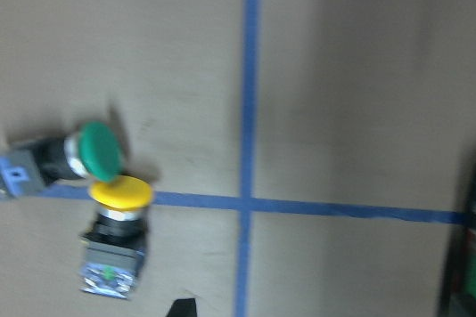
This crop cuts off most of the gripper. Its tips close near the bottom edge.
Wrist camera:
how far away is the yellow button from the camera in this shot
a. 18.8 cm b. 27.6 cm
b
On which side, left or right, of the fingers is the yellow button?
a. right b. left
b
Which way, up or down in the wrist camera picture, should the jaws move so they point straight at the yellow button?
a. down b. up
b
